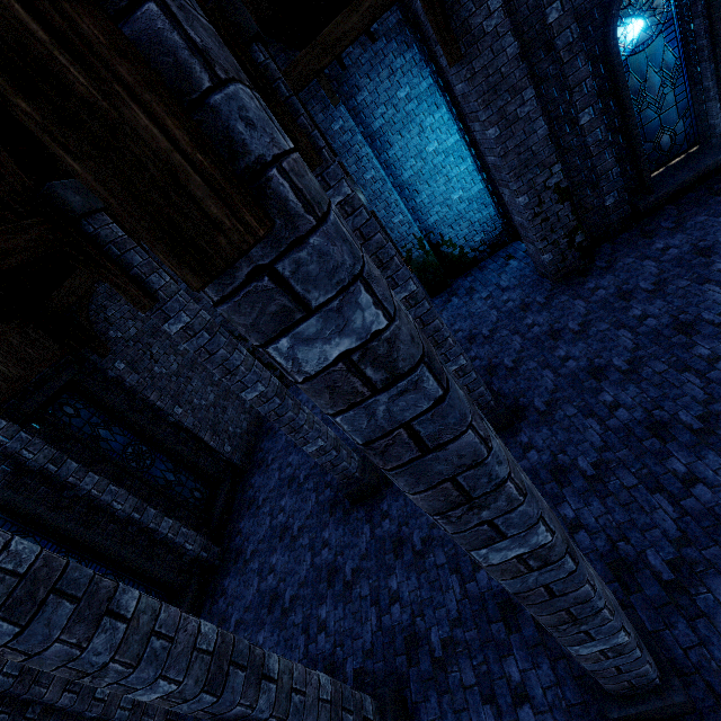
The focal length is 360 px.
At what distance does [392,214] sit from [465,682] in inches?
419

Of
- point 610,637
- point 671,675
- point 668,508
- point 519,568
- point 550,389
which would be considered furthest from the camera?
point 550,389

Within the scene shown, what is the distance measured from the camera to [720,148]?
7.86 metres

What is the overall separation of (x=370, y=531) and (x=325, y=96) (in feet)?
34.6

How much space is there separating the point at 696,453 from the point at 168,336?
1317cm

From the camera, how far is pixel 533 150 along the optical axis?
24.3 feet

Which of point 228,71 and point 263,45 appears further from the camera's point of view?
point 263,45

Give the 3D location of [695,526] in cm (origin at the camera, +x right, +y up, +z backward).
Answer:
(397, -197, -427)

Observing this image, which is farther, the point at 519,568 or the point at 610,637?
the point at 610,637

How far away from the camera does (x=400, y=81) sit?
952cm

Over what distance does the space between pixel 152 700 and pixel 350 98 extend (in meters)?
11.9

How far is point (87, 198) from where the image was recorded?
4.82 meters

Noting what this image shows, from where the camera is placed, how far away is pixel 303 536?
26.5 ft

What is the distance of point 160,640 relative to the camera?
2846mm

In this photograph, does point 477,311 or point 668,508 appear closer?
point 668,508

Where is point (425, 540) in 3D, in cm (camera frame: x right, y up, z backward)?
(112, -311, -623)

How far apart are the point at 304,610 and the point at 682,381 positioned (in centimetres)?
746

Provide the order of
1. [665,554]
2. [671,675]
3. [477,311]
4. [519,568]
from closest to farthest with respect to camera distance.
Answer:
[519,568] < [671,675] < [665,554] < [477,311]

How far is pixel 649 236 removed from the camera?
820 centimetres

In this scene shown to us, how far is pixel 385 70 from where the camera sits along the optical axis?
370 inches

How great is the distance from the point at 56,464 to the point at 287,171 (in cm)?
892

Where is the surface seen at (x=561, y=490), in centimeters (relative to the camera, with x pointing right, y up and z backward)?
(304, -197, -546)

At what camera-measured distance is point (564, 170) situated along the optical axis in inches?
318
